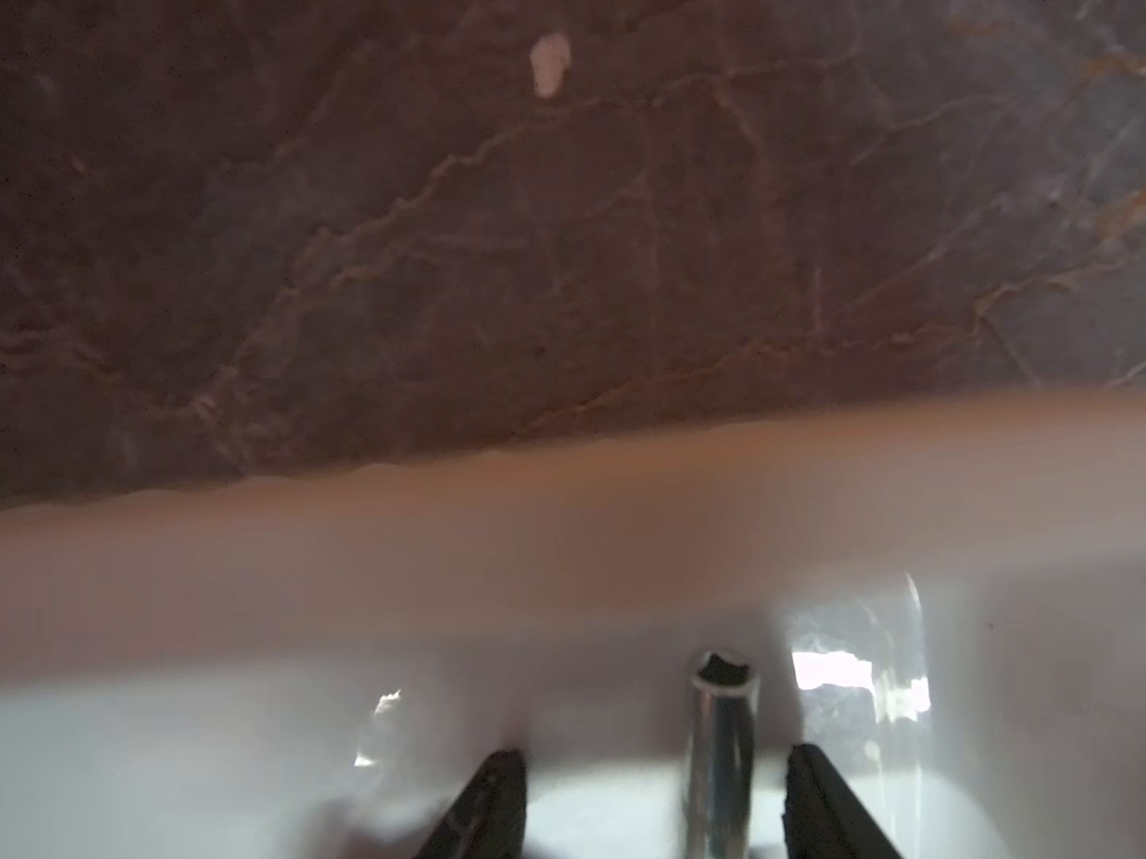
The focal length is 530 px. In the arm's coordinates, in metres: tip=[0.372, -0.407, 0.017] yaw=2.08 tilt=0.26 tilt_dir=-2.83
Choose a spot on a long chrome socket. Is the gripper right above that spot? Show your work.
Long chrome socket: at (717, 790)
Where the gripper would land: (654, 768)
Gap right in the picture ≈ 0.011 m
Gap up in the picture ≈ -0.001 m
Picture right, in the arm's axes = (cos(yaw), sin(yaw)) = (cos(2.08), sin(2.08)) = (-0.487, 0.873)
Picture up, in the arm's axes = (-sin(yaw), cos(yaw)) = (-0.873, -0.487)
Move = gap right * picture right + gap up * picture up = 0.011 * (-0.487, 0.873) + (-0.001) * (-0.873, -0.487) = (-0.004, 0.010) m
Target = tip + move = (0.372, -0.407) + (-0.004, 0.010) = (0.368, -0.397) m
Length of the move = sqrt((-0.004)^2 + 0.010^2) = 0.011 m
Lined up (within 0.02 m)? 0.011 < 0.02, so yes
